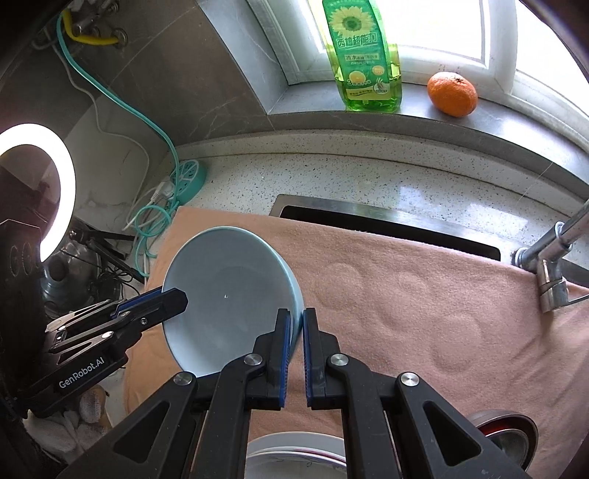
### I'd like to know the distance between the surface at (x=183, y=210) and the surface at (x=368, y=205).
I'd say 320 mm.

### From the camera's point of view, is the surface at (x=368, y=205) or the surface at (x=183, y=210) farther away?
Probably the surface at (x=183, y=210).

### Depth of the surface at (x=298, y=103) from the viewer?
That's 324 mm.

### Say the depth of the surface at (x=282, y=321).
That's 106 mm.

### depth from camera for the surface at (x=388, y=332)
Approximately 208 mm.

